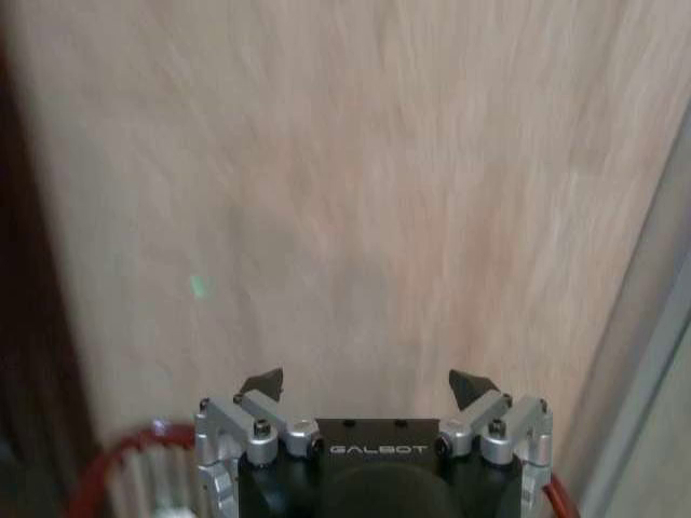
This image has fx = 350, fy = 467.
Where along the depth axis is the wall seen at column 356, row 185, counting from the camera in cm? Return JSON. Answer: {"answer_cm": 29.3}
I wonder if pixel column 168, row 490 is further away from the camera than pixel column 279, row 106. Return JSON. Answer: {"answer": true}
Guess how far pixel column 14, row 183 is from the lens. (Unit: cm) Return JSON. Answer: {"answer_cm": 25.6}
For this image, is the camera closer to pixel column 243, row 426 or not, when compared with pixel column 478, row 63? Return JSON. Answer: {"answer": true}
